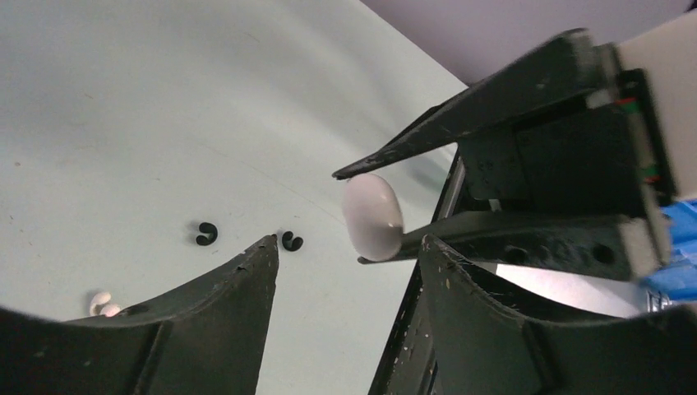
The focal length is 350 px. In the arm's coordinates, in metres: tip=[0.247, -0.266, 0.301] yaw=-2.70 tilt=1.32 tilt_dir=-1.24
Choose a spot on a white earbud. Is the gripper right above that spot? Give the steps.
White earbud: pixel (371, 210)
Going straight down, the gripper lands at: (243, 315)
Error right in the picture ≈ 0.006 m
Error up in the picture ≈ 0.011 m
Picture right, in the arm's axes = (cos(yaw), sin(yaw)) = (cos(-2.70), sin(-2.70)) = (-0.904, -0.427)
Picture up, in the arm's axes = (-sin(yaw), cos(yaw)) = (0.427, -0.904)
Move = error right * picture right + error up * picture up = 0.006 * (-0.904, -0.427) + 0.011 * (0.427, -0.904) = (-0.001, -0.013) m
New position = tip + move = (0.247, -0.266) + (-0.001, -0.013) = (0.246, -0.279) m
Distance to move = sqrt((-0.001)^2 + (-0.013)^2) = 0.013 m
Lined up (within 0.02 m)? 0.013 < 0.02, so yes
